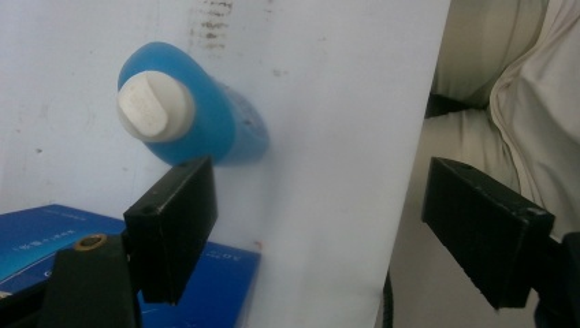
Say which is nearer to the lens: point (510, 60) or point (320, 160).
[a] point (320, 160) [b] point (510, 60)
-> [a] point (320, 160)
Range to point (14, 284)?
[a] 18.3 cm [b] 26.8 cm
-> [a] 18.3 cm
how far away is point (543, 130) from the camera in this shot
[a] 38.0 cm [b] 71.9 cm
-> [a] 38.0 cm
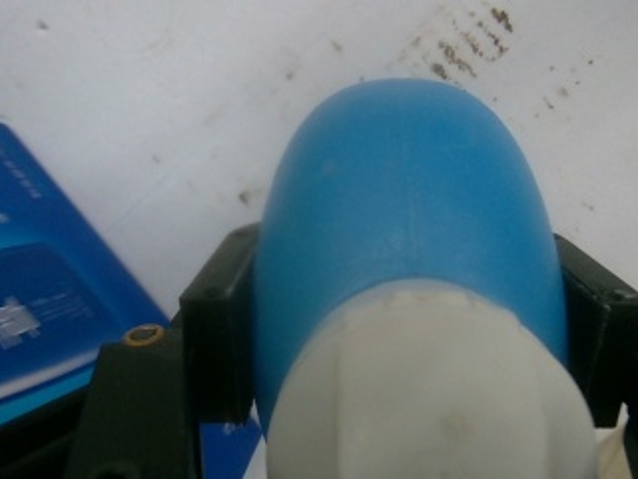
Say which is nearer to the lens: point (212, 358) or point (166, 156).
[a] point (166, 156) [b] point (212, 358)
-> [b] point (212, 358)
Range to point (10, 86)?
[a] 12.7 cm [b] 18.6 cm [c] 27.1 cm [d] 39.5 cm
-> [c] 27.1 cm
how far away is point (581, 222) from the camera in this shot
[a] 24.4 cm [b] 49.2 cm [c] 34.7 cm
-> [a] 24.4 cm
